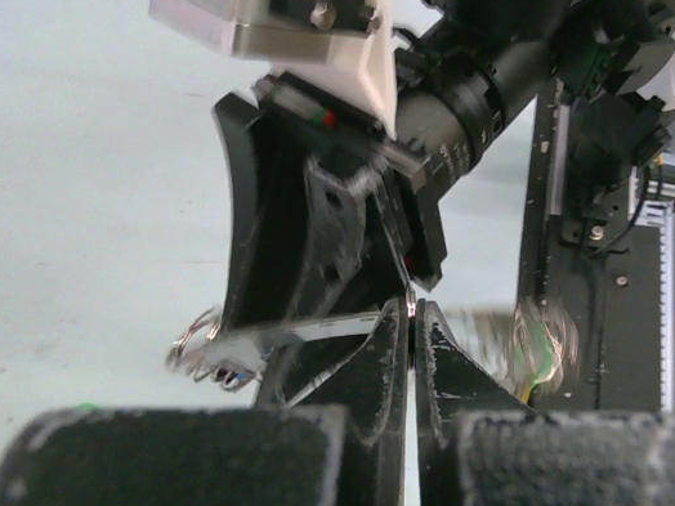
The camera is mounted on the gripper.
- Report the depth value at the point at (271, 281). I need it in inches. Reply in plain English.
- The point at (271, 281) has a depth from the camera of 9.1 inches.
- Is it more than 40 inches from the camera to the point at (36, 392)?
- no
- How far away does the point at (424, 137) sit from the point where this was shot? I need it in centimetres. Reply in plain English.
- Looking through the camera, the point at (424, 137) is about 20.7 centimetres away.
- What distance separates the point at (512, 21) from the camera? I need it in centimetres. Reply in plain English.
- The point at (512, 21) has a depth from the camera of 19.5 centimetres.
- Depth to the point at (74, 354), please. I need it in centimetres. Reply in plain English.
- Measured from the camera, the point at (74, 354) is 55.5 centimetres away.
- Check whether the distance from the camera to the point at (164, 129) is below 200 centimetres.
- yes
